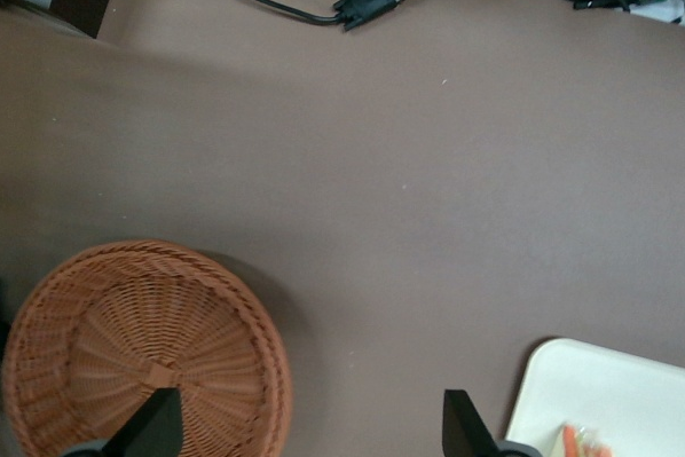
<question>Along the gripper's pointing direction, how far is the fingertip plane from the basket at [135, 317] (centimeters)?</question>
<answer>29.8 cm.</answer>
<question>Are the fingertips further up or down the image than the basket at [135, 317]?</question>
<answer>Down.</answer>
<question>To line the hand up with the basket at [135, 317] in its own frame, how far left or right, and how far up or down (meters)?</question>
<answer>0.211 m left, then 0.067 m down.</answer>
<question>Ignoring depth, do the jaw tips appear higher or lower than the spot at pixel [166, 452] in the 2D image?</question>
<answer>Higher.</answer>
